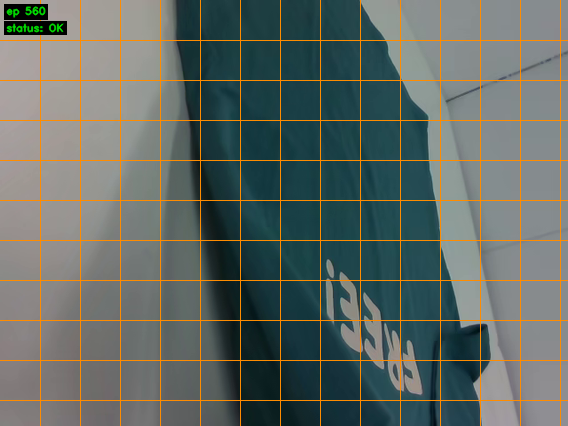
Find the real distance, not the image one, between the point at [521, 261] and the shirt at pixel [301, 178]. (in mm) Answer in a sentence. They're about 744 mm apart.
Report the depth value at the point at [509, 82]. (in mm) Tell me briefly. About 1163 mm from the camera.
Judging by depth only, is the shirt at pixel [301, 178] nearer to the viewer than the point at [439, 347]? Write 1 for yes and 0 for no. 1
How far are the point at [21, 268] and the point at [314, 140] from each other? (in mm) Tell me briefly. About 290 mm.
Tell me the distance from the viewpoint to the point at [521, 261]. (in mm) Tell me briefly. Close to 985 mm.
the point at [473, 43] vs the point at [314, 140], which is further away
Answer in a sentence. The point at [473, 43] is further.
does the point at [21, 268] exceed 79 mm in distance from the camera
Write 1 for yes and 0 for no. 1
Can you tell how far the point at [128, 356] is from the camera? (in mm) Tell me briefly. About 201 mm.
